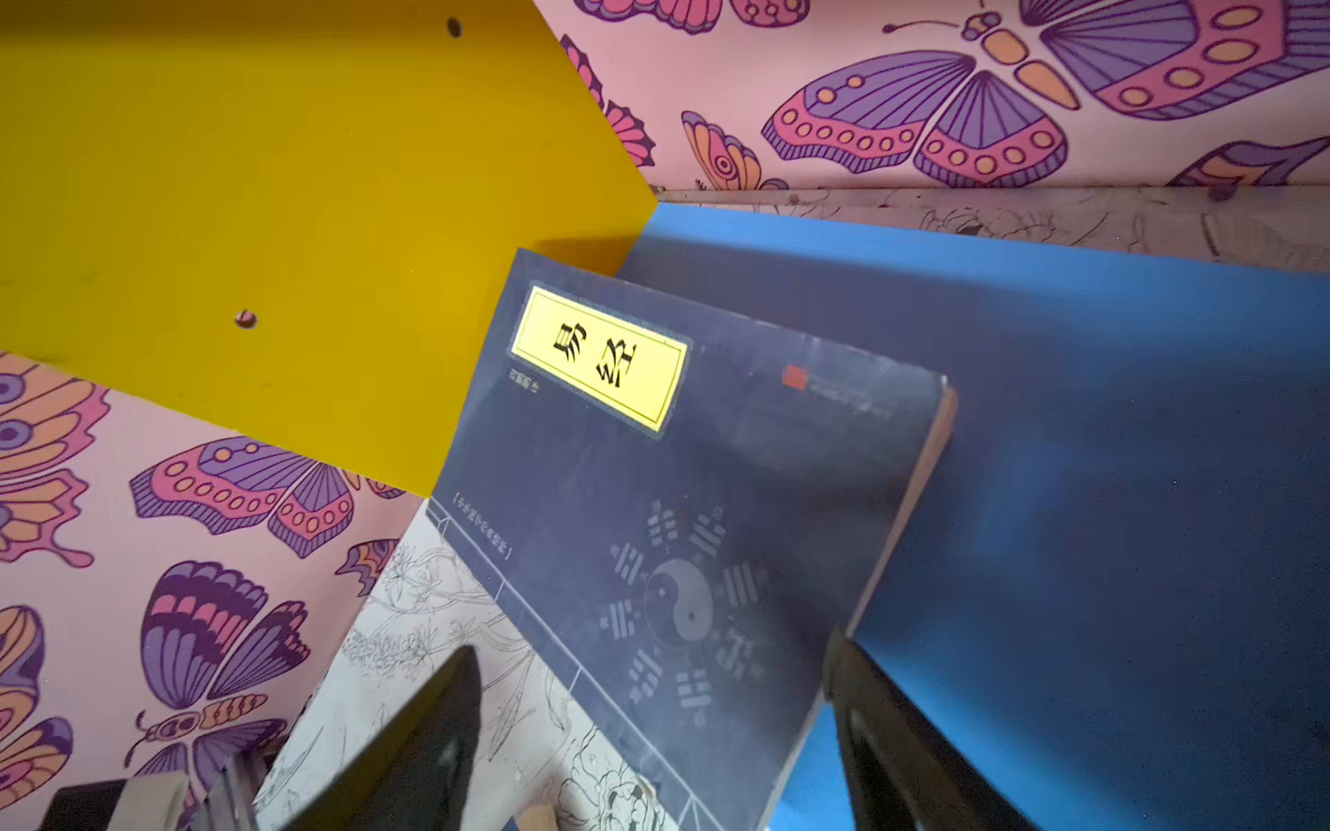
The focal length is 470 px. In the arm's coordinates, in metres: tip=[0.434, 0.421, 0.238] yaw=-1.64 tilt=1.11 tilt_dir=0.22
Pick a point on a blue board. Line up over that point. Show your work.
Blue board: pixel (1096, 618)
Where the gripper would land: (739, 683)
Offset right in the image: about 0.089 m
Offset up in the image: about 0.012 m
Image right, in the arm's axes = (cos(yaw), sin(yaw)) = (cos(-1.64), sin(-1.64)) = (-0.069, -0.998)
Image up, in the arm's axes = (-sin(yaw), cos(yaw)) = (0.998, -0.069)
Move = offset right * image right + offset up * image up = 0.089 * (-0.069, -0.998) + 0.012 * (0.998, -0.069) = (0.006, -0.090) m
Goal = tip + move = (0.434, 0.421) + (0.006, -0.090) = (0.440, 0.331) m
Length of the move = sqrt(0.006^2 + (-0.090)^2) = 0.090 m
Lined up before the move (within 0.02 m)? 0.090 >= 0.02, so no
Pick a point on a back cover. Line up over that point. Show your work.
Back cover: pixel (686, 451)
Where the gripper would land: (739, 683)
Offset right in the image: about -0.006 m
Offset up in the image: about 0.064 m
Image right, in the arm's axes = (cos(yaw), sin(yaw)) = (cos(-1.64), sin(-1.64)) = (-0.069, -0.998)
Image up, in the arm's axes = (-sin(yaw), cos(yaw)) = (0.998, -0.069)
Move = offset right * image right + offset up * image up = -0.006 * (-0.069, -0.998) + 0.064 * (0.998, -0.069) = (0.064, 0.002) m
Goal = tip + move = (0.434, 0.421) + (0.064, 0.002) = (0.498, 0.423) m
Length of the move = sqrt(0.064^2 + 0.002^2) = 0.064 m
Lined up before the move (within 0.02 m)? 0.064 >= 0.02, so no
